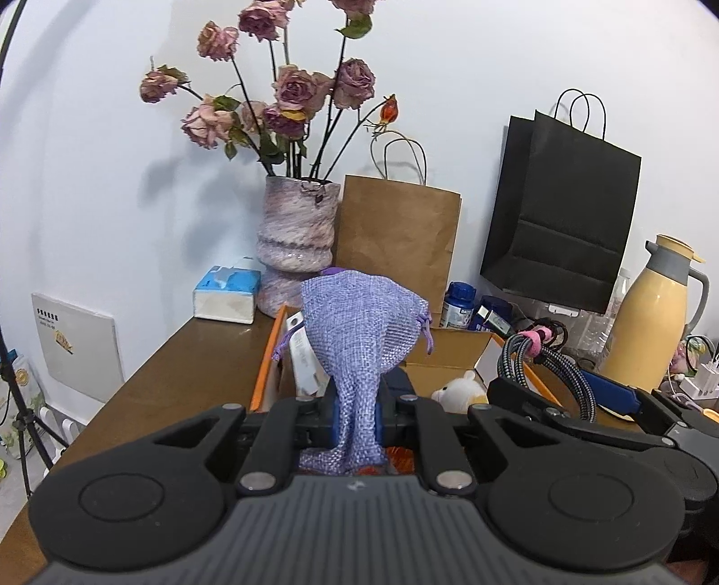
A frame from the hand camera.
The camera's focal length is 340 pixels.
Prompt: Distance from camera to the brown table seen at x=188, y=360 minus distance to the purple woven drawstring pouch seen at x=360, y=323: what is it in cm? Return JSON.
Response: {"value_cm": 25.3}

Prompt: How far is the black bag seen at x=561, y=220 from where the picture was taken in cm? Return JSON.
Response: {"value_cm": 49.1}

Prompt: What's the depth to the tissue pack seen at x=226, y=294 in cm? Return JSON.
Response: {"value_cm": 50.3}

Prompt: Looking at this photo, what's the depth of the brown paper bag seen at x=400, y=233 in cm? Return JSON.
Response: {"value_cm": 54.8}

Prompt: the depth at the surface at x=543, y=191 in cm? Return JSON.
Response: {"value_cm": 48.0}

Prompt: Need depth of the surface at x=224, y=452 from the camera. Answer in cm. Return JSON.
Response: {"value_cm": 7.4}

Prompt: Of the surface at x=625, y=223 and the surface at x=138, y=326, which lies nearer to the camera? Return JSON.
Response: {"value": "surface at x=625, y=223"}

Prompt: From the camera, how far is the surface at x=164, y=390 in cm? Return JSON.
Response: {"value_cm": 33.5}

